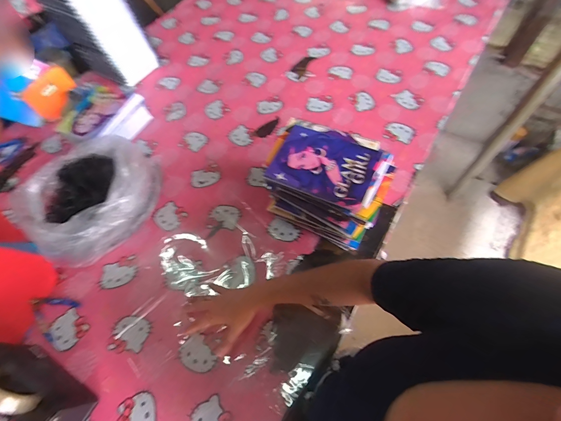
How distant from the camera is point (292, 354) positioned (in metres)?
0.56

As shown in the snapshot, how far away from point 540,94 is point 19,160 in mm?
2525

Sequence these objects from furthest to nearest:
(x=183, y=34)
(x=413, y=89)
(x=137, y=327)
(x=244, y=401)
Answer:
(x=183, y=34), (x=413, y=89), (x=137, y=327), (x=244, y=401)

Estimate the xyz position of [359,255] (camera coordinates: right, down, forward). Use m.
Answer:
(0.180, 0.102, 0.637)

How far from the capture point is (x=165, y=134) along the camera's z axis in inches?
34.91

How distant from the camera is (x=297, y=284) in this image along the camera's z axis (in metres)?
0.50

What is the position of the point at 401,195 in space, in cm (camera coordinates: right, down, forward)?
(31.1, -3.9, 72.1)

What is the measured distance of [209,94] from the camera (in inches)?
37.88

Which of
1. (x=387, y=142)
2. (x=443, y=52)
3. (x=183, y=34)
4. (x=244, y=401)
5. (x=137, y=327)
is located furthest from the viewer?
(x=183, y=34)

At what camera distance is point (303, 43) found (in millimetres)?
1081

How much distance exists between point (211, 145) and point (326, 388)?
2.234 ft

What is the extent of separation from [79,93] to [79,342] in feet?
2.65

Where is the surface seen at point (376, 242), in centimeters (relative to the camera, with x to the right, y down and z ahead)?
(22.0, 7.3, 64.2)

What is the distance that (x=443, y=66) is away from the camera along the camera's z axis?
0.95 m

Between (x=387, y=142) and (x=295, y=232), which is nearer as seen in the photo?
(x=295, y=232)

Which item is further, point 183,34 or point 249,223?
point 183,34

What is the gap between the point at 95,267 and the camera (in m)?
0.67

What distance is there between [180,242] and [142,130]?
0.45 metres

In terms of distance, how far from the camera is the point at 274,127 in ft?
2.82

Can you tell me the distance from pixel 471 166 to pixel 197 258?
2.42 metres

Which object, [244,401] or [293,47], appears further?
[293,47]

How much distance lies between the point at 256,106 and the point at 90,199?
1.797 feet

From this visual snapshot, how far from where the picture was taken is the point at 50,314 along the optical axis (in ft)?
2.05
